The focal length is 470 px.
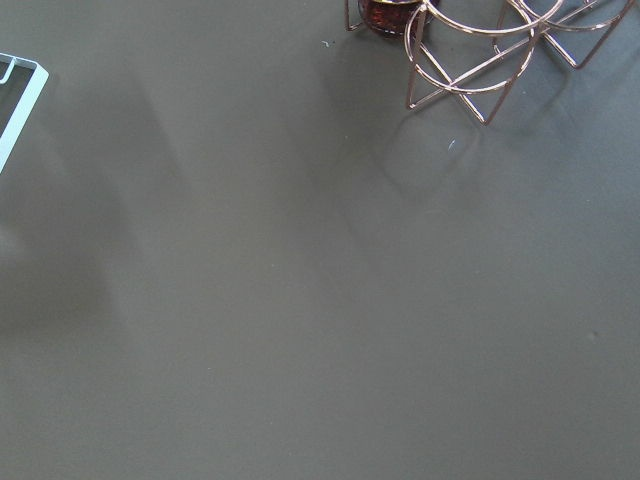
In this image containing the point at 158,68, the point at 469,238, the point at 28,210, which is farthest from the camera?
the point at 158,68

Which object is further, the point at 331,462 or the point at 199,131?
the point at 199,131

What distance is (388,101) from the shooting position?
1.221ft

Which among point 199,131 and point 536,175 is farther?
point 199,131

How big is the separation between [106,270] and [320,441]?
202 mm

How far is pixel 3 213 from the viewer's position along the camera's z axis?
374mm

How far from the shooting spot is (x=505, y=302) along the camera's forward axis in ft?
1.07

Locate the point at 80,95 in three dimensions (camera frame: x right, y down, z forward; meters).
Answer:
(-0.205, -0.126, 0.396)

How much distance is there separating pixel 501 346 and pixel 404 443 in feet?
0.30

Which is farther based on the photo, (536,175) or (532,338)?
(536,175)

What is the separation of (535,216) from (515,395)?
0.418 feet

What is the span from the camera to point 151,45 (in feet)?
1.32

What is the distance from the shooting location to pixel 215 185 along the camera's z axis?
14.37 inches

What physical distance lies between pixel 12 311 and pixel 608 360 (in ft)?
1.41

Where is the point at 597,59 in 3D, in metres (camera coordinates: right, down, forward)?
(0.220, -0.146, 0.367)

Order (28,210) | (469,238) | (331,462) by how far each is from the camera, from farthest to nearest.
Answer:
(28,210)
(469,238)
(331,462)

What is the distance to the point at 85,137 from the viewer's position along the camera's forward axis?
15.17 inches

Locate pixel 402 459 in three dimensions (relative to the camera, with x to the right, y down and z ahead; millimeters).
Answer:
(54, 142, 305)

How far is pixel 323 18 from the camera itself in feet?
1.30

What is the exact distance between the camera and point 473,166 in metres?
0.35

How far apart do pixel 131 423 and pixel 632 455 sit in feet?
1.09

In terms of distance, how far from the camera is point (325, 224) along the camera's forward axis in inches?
13.77

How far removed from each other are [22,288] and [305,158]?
0.24 meters
